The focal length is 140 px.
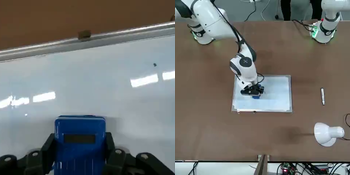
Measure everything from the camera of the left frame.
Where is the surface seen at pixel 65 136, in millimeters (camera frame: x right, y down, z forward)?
(-21, 45, 131)

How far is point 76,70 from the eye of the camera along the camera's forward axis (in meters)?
0.180

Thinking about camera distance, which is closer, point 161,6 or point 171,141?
point 171,141

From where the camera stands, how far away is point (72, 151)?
130 mm

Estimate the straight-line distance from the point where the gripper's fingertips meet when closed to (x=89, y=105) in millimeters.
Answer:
39

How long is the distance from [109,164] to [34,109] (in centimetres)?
12.9

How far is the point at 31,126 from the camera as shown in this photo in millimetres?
181

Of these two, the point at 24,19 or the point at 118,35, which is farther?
the point at 24,19

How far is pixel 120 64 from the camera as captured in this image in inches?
6.77

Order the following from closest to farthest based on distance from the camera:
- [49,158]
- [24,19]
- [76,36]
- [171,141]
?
[49,158]
[171,141]
[76,36]
[24,19]

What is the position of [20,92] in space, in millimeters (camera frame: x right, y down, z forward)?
(-90, 7, 188)

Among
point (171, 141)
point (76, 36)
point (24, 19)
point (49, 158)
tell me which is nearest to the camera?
point (49, 158)

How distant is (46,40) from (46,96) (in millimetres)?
80

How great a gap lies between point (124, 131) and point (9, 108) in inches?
5.94

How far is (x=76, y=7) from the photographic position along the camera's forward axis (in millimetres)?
201

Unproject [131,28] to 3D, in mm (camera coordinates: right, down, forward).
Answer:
(54, -71, 169)

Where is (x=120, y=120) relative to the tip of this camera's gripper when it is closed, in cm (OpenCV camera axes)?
(4.6, -1.7, 1.0)

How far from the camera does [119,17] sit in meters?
0.190

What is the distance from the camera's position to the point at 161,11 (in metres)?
0.183

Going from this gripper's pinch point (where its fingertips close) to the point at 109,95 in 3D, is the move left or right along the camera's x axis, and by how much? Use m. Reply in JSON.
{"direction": "right", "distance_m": 0.033}

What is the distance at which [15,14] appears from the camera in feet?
0.704

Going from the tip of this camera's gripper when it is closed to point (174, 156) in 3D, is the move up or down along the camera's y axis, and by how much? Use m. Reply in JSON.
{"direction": "down", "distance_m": 0.020}

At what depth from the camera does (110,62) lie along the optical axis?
0.174 m

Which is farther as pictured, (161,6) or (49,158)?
(161,6)

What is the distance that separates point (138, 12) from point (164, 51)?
0.066 meters

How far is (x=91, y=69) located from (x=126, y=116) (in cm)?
7.1

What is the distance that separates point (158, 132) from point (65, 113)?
0.111 meters
